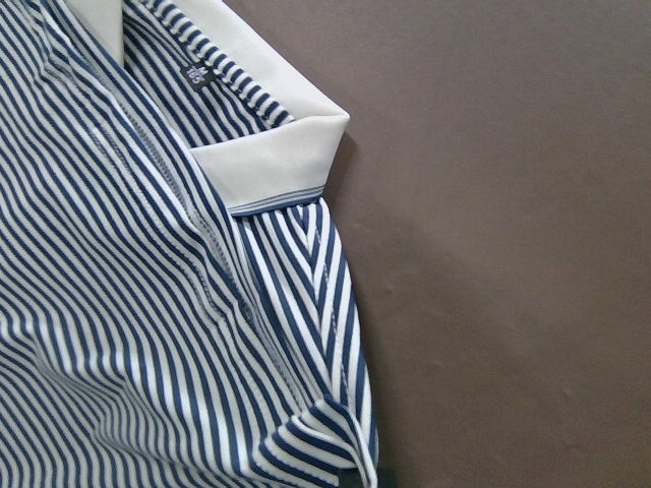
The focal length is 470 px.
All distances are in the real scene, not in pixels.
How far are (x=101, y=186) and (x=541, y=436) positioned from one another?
23.6 cm

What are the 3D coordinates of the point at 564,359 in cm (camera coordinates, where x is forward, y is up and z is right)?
(21.0, -5.2, 10.6)

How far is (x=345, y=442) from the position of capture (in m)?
0.19

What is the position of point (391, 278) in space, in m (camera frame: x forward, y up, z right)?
(0.226, -0.017, 0.031)

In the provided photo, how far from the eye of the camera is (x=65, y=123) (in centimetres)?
23.9

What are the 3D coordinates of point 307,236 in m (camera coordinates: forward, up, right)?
(0.218, 0.003, -0.009)

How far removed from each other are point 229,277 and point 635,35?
0.22 metres

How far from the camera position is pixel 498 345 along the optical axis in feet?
0.71

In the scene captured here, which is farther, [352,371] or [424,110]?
[424,110]

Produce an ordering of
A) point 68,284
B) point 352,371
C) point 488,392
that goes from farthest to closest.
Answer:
1. point 68,284
2. point 488,392
3. point 352,371

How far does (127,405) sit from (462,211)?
182 millimetres

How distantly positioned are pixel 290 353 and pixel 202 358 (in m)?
0.04

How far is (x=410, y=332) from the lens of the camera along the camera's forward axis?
0.22 metres

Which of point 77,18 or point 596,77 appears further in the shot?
point 77,18

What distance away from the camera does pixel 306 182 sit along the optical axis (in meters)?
0.22

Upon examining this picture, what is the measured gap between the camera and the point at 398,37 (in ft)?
0.78

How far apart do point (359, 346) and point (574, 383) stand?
9.8cm

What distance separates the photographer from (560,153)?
21.8 centimetres

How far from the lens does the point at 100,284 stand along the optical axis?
0.762 ft

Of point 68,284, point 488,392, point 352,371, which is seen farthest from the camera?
point 68,284

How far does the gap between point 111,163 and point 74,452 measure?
0.14m

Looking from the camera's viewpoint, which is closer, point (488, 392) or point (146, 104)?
point (488, 392)

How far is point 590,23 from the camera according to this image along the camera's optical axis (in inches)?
8.74
